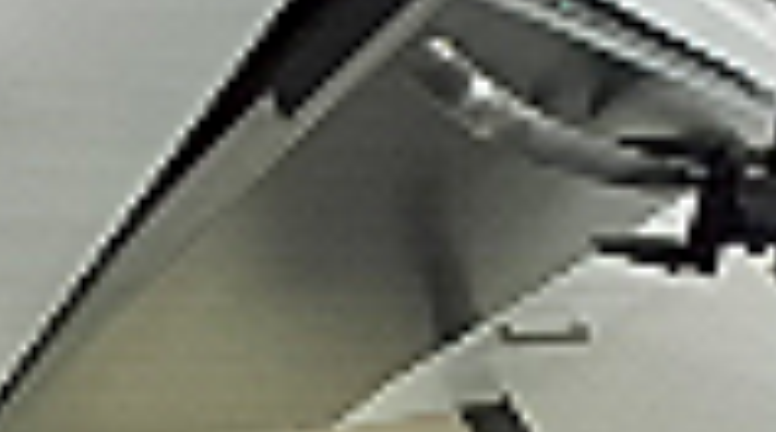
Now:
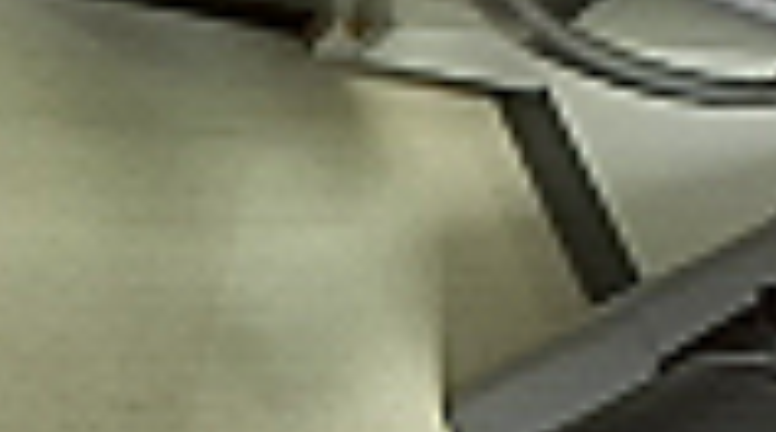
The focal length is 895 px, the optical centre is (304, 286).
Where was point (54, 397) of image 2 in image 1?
out of view
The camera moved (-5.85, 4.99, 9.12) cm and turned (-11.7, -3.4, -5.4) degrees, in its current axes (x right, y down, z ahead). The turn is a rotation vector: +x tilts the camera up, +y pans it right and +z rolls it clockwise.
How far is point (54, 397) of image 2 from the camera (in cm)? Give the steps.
In image 1: out of view, so can't triangulate
Depth ≈ 91.2 cm
